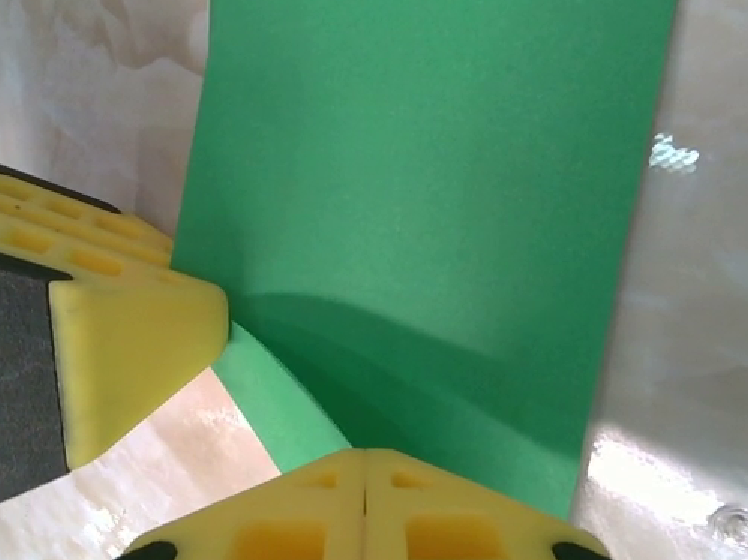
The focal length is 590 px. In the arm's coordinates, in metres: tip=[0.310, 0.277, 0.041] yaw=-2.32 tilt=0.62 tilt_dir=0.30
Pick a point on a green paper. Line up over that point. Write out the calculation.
Green paper: pixel (435, 63)
Going straight down, the gripper lands at: (443, 415)
Offset right in the picture ≈ -0.002 m
Offset up in the picture ≈ 0.067 m
Picture right, in the arm's axes = (cos(yaw), sin(yaw)) = (cos(-2.32), sin(-2.32)) = (-0.681, -0.732)
Picture up, in the arm's axes = (-sin(yaw), cos(yaw)) = (0.732, -0.681)
Move = offset right × picture right + offset up × picture up = -0.002 × (-0.681, -0.732) + 0.067 × (0.732, -0.681) = (0.050, -0.044) m
New position = tip + move = (0.310, 0.277) + (0.050, -0.044) = (0.360, 0.233) m
Distance to move = √(0.050² + (-0.044)²) = 0.067 m
Lined up to begin with (within 0.02 m)? 0.067 ≥ 0.02, so no
